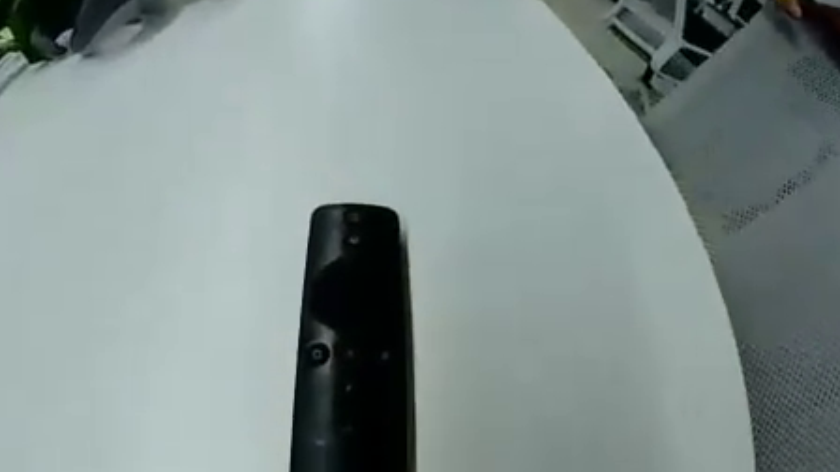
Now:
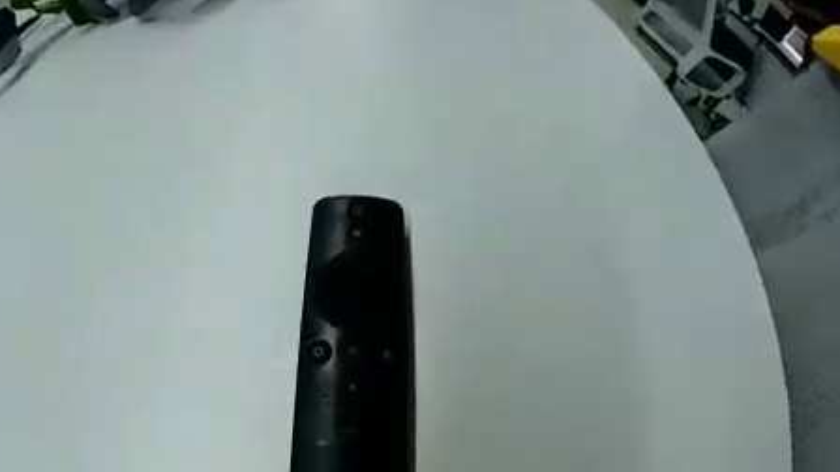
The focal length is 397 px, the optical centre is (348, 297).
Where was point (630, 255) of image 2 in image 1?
[516, 237]
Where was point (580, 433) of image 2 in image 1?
[429, 430]
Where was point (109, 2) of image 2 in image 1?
[58, 40]
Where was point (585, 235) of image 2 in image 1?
[458, 219]
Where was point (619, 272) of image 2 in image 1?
[498, 255]
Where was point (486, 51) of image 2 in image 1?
[387, 51]
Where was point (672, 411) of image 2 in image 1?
[566, 407]
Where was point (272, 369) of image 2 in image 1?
[129, 359]
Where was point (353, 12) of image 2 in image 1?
[265, 30]
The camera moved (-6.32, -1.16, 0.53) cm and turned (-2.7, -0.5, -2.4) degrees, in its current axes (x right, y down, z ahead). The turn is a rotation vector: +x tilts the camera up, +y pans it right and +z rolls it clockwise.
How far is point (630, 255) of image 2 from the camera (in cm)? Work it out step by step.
Same point in image 1: (516, 237)
Lens distortion: too large to triangulate
Depth ≈ 16.6 cm
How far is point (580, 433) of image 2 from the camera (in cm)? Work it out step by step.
Same point in image 1: (429, 430)
Lens distortion: too large to triangulate
Depth ≈ 13.1 cm
